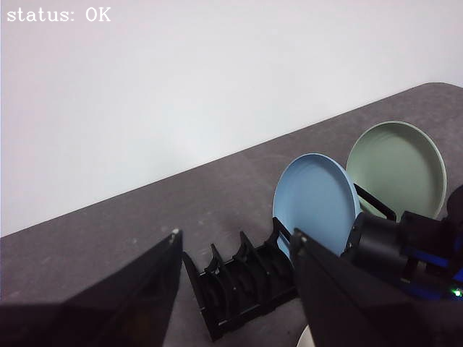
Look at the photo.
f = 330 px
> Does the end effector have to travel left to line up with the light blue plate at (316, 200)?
Nope
